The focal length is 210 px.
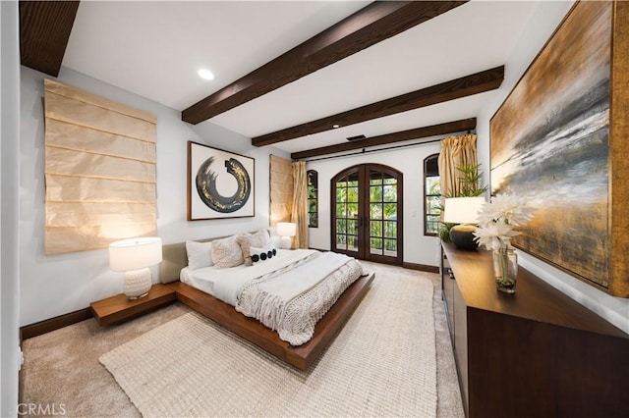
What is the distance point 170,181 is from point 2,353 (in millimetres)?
2961

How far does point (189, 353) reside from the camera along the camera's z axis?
1733 mm

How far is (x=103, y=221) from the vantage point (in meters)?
2.21

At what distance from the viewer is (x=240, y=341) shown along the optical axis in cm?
188

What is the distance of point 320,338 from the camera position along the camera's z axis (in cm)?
168

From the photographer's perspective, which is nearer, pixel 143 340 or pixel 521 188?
pixel 521 188

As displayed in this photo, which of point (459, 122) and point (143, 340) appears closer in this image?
point (143, 340)

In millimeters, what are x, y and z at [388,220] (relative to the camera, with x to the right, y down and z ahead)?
(1481, 226, 4180)

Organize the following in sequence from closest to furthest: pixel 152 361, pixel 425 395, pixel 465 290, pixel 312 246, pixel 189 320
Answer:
pixel 465 290
pixel 425 395
pixel 152 361
pixel 189 320
pixel 312 246

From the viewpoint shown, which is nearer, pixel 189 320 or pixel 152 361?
pixel 152 361

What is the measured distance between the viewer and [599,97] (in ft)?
2.67

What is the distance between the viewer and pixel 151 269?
2.63 meters

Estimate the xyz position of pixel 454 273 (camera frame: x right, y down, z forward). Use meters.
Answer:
(0.94, 0.43, 1.41)

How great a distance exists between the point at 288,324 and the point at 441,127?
344cm

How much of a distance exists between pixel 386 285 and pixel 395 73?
268cm

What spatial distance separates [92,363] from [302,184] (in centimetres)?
397

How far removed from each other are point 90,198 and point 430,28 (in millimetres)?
3408

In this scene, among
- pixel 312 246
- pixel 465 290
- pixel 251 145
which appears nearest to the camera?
pixel 465 290

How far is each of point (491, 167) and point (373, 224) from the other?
2.42m

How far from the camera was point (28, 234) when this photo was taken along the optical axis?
6.10 feet

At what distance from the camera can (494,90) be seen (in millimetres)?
2209

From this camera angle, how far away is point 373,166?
14.0ft

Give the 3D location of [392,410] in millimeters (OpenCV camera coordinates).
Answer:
(479, 1239, 1284)
